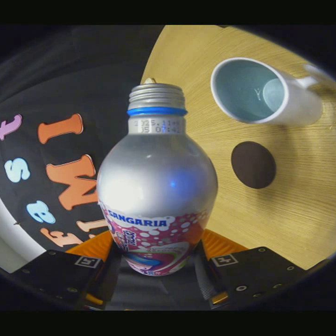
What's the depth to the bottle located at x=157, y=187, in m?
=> Close to 0.065 metres.
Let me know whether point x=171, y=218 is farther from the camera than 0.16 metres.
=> no
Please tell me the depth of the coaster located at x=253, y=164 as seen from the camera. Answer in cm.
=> It's about 19.7 centimetres away.
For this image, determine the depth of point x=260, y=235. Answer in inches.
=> 7.8 inches.
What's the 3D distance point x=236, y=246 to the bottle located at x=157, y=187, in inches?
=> 3.4 inches
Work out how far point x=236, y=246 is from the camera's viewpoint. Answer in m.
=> Looks like 0.093 metres.
